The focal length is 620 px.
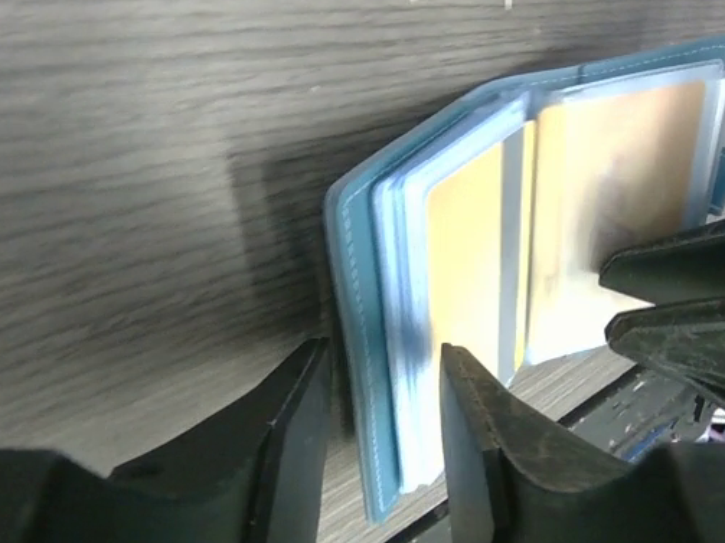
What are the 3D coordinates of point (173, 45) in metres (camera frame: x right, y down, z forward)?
(-0.033, -0.040, 0.111)

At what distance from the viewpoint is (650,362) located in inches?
6.99

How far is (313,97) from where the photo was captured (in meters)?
0.13

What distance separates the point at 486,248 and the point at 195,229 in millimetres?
76

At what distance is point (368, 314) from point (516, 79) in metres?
0.08

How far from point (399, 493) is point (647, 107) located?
0.428ft

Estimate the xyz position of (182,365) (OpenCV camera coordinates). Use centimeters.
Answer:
(-3.8, 2.0, 13.5)

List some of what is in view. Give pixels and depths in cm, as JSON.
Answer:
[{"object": "blue cover", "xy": [352, 290], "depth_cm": 13.3}]

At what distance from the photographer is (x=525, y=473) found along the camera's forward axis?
0.223 ft

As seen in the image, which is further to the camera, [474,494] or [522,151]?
[522,151]

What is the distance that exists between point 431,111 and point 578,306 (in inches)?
3.51

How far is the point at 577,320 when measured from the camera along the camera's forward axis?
207 millimetres

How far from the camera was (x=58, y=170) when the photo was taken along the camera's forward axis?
10.6 centimetres

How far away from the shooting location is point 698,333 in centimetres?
16.5

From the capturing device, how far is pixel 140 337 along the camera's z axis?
127 mm

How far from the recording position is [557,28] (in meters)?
0.18

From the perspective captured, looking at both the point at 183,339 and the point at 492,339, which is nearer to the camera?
the point at 183,339

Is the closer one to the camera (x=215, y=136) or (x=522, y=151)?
(x=215, y=136)
